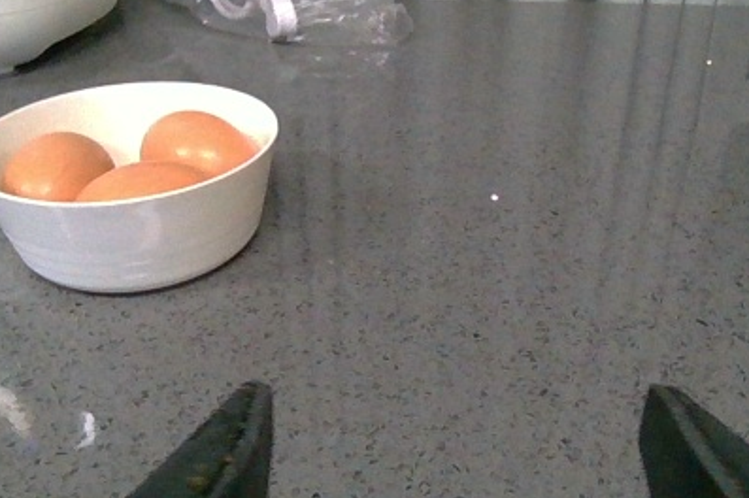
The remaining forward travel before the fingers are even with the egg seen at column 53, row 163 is 187 mm.
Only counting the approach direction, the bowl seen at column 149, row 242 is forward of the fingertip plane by 151 mm.
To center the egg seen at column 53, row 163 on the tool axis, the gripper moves 136 mm to the left and 50 mm down.
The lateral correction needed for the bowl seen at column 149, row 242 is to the left.
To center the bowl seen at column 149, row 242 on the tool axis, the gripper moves 91 mm to the left and 64 mm down.
